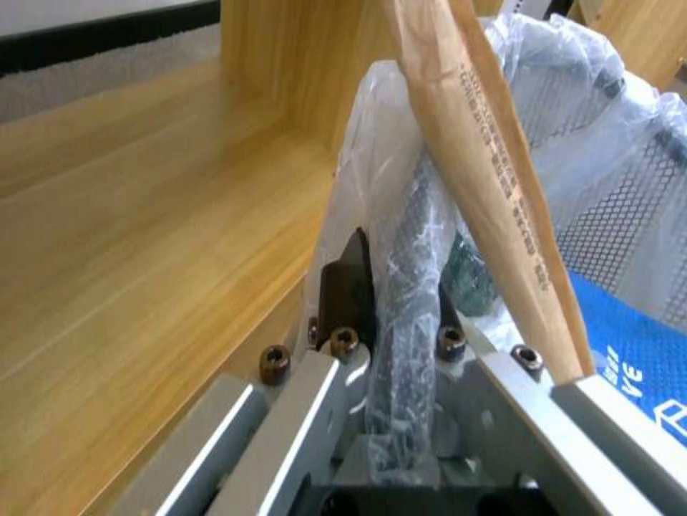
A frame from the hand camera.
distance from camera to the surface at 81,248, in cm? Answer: 39 centimeters, roughly.
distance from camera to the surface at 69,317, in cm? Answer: 35 centimeters, roughly.
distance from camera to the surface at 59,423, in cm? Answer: 30 centimeters, roughly.
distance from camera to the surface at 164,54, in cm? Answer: 79 centimeters, roughly.
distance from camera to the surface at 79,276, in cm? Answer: 37 centimeters, roughly.
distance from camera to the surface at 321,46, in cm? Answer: 56 centimeters, roughly.
